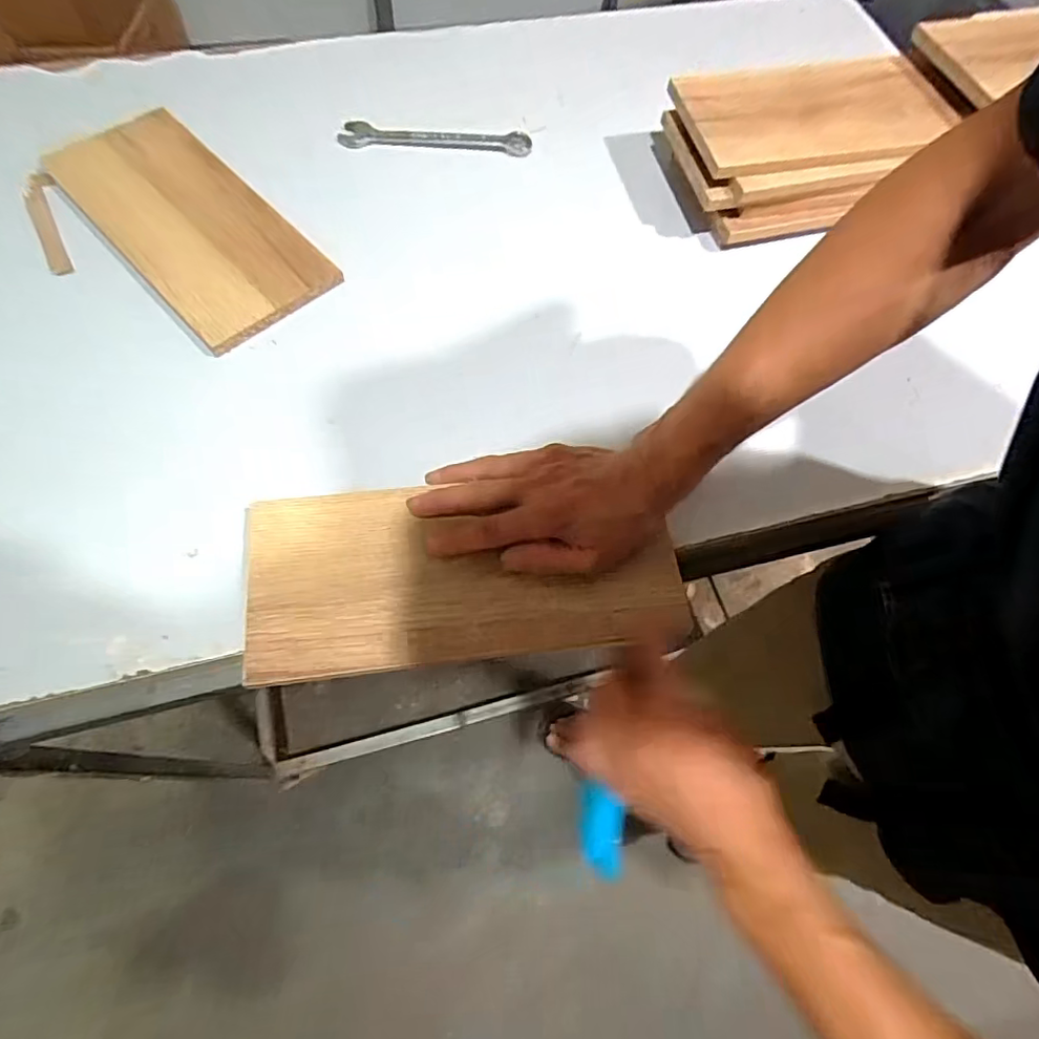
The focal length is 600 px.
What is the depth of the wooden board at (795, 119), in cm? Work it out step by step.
Edge pixels: (687, 133), (941, 97)
True span ≈ 24.7 cm
Span in the image = sqrt((941 - 687)^2 + (133 - 97)^2) = 257 px
Distance = focal length * true span / span in the image = 600 * 24.7 / 257 = 57.7 cm
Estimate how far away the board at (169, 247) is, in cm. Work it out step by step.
Edge pixels: (82, 138), (283, 319)
True span ≈ 24.8 cm
Span in the image = sqrt((283 - 82)^2 + (319 - 138)^2) = 270 px
Distance = focal length * true span / span in the image = 600 * 24.8 / 270 = 55.1 cm
